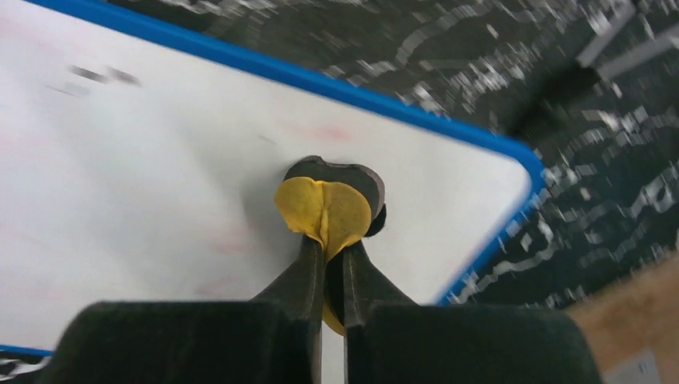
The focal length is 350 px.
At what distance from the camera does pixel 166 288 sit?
18.2cm

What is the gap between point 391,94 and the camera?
0.806ft

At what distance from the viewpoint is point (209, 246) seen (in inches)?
6.47

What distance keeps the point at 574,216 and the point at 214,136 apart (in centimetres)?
29.5

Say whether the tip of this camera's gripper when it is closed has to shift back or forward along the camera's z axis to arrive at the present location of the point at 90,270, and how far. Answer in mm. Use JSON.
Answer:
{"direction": "forward", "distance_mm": 24}

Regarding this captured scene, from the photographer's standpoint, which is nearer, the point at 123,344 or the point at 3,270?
the point at 123,344

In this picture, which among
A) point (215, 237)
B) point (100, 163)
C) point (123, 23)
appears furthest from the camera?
point (215, 237)

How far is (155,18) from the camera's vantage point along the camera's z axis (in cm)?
21.0

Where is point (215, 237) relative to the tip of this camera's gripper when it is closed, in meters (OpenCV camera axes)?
(-0.050, 0.002, 0.012)

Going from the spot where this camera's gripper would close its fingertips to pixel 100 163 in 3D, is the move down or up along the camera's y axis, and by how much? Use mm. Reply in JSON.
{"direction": "up", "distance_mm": 30}

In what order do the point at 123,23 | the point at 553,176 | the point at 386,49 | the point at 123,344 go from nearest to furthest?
1. the point at 123,344
2. the point at 123,23
3. the point at 386,49
4. the point at 553,176

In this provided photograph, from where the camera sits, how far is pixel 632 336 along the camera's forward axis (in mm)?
296

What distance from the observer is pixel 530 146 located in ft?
0.90

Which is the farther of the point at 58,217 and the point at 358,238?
the point at 58,217

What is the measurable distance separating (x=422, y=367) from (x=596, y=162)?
0.34 m

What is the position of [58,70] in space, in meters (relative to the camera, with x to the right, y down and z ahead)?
(-0.087, -0.038, 0.106)

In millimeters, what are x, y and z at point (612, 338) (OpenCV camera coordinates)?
(232, 121, 292)

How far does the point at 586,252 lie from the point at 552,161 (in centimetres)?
8.7

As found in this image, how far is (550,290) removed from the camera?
0.29 meters

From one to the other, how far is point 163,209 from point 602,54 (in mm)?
344

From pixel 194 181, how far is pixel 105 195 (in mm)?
40

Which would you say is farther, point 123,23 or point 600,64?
point 600,64

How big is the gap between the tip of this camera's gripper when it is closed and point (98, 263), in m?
0.12

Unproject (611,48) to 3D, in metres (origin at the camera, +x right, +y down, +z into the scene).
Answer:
(0.224, -0.122, 0.284)

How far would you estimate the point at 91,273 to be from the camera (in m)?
0.17

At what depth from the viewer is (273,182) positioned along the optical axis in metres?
0.14

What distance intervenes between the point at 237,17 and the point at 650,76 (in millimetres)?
341
